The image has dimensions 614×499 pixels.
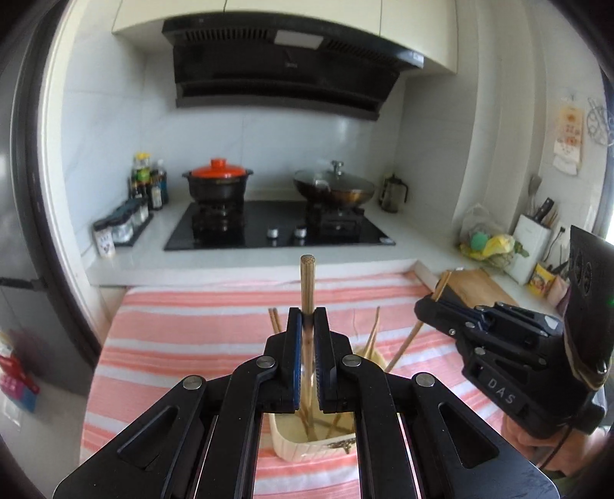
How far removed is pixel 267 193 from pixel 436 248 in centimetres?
77.8

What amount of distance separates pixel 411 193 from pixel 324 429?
3.442ft

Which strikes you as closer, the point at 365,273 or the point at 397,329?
the point at 397,329

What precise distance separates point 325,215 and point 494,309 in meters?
0.728

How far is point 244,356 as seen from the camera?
0.414 metres

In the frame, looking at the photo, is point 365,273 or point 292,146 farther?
point 292,146

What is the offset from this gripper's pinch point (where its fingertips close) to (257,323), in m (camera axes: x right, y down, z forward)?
(-0.103, 0.117, 0.366)

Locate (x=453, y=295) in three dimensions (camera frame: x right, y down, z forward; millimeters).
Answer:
(414, 115, 562)

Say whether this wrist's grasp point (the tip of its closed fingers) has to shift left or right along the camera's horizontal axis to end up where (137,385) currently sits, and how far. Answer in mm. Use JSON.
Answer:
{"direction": "left", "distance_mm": 302}

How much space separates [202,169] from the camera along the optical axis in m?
0.703

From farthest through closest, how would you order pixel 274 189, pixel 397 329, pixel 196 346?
pixel 274 189 > pixel 397 329 > pixel 196 346

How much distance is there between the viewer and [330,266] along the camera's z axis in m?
0.645

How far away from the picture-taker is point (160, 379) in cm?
32.7

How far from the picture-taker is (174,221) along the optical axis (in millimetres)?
776

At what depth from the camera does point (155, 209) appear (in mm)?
850

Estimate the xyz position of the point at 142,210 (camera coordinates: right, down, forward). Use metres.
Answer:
(-0.594, -0.158, 0.712)

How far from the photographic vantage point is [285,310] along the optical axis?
0.541 metres

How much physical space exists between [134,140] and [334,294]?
997mm

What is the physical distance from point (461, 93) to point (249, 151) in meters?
0.953

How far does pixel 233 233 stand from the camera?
2.402ft

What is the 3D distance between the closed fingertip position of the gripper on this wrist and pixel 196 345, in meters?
0.387

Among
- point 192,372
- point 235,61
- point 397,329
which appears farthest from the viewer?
point 235,61

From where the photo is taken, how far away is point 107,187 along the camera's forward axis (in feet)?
1.884

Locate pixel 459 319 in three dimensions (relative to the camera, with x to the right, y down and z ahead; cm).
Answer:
(10.5, 4.4, 13.2)

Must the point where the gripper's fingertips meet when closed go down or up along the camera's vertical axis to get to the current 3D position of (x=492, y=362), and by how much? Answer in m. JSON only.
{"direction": "down", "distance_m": 0.025}

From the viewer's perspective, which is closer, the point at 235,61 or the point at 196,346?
the point at 196,346

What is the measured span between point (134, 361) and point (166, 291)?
225mm
